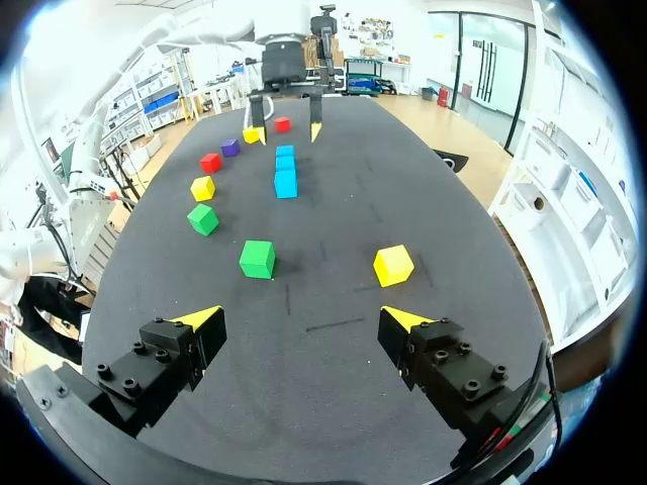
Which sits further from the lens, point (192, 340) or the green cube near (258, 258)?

It would be the green cube near (258, 258).

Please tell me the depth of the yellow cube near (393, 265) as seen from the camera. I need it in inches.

It's 7.8 in away.

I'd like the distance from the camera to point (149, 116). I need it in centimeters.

I'd estimate 321.2 cm.

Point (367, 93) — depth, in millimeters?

3342 mm or so.

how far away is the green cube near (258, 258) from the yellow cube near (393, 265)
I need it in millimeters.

Straight line: 137 mm.

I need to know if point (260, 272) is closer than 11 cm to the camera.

No

